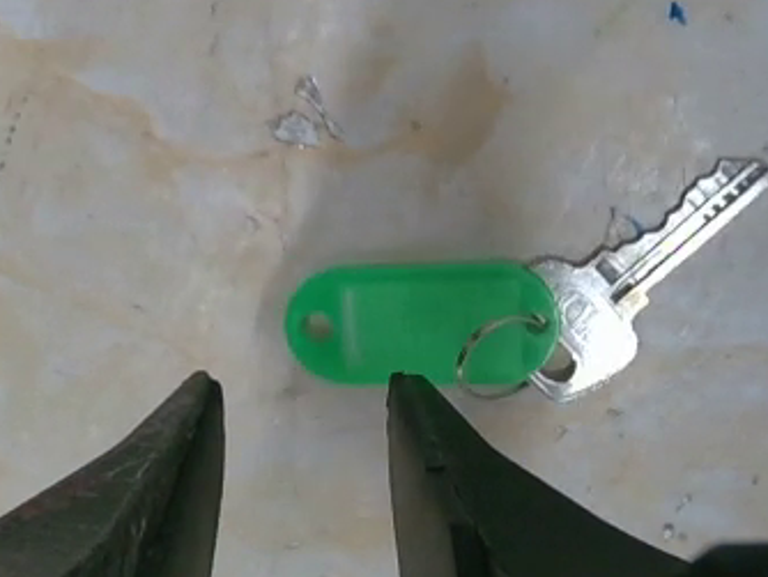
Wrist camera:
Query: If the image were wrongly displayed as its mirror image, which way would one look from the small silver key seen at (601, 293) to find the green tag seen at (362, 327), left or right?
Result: right
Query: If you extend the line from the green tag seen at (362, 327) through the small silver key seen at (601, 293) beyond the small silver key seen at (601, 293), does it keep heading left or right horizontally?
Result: right
